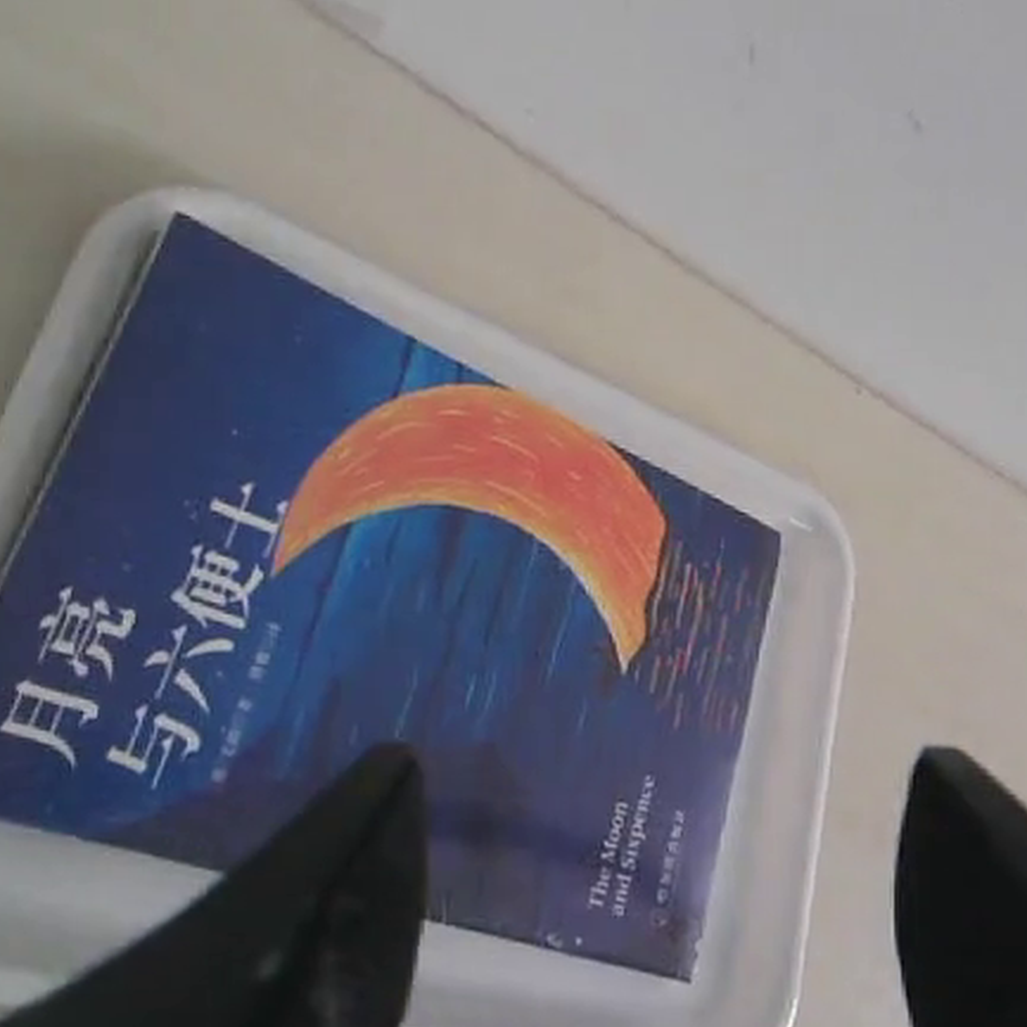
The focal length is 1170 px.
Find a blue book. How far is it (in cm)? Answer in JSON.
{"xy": [311, 544], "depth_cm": 29.4}
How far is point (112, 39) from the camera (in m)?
0.302
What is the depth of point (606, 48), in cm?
32.9
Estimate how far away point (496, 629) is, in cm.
32.1
